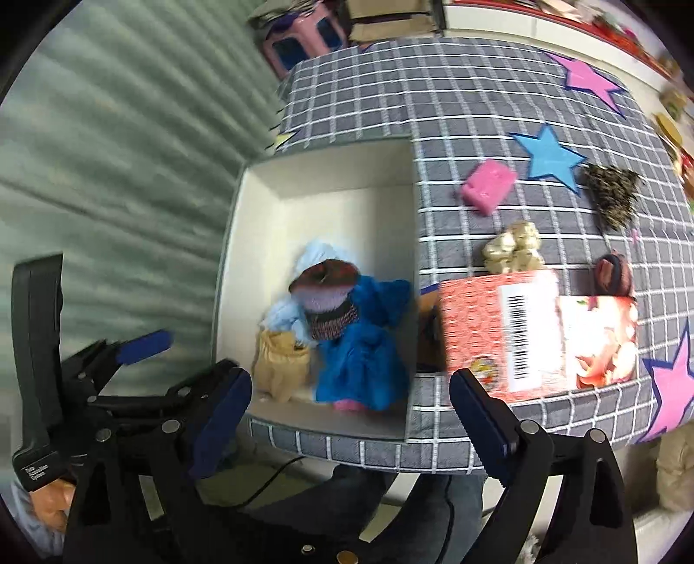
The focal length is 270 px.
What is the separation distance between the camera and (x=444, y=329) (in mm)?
146

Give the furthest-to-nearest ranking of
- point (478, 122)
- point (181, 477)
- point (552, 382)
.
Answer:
point (478, 122), point (552, 382), point (181, 477)

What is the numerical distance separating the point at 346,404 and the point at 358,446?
0.057m

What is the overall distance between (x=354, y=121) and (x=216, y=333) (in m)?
0.360

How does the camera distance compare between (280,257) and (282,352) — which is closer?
(282,352)

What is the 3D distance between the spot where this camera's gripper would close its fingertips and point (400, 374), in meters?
0.119

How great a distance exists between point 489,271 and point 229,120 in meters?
1.052

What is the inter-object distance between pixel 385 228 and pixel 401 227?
0.020 meters

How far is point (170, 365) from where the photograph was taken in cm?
69.9

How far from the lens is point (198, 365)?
2.650 ft

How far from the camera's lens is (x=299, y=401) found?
0.302m

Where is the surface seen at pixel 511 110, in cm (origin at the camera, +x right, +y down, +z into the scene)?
(24.5, -28.3, 27.8)

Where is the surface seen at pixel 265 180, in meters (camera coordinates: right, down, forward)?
(-0.110, -0.151, 0.314)

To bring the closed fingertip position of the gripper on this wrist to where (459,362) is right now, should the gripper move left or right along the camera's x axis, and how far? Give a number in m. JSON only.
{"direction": "right", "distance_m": 0.060}

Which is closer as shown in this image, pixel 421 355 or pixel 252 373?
pixel 421 355

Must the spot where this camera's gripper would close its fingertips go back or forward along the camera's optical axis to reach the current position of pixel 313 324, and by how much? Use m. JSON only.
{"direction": "forward", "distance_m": 0.133}

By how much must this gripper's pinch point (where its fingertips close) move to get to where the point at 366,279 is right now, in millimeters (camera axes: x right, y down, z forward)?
(16, -54, 142)

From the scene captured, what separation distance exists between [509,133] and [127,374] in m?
1.011

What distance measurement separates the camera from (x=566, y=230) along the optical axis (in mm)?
245

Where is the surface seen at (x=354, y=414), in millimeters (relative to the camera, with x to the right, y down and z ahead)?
(4, 123, 262)

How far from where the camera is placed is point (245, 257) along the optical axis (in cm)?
29.9

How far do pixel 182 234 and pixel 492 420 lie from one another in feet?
2.862

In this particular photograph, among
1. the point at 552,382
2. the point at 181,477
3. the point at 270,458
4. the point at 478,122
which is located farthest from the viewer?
the point at 270,458

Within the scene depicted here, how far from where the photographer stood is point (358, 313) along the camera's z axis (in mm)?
264

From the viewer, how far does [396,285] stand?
27.8cm

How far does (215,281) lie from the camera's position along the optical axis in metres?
0.870

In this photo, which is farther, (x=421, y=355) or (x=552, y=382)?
(x=421, y=355)
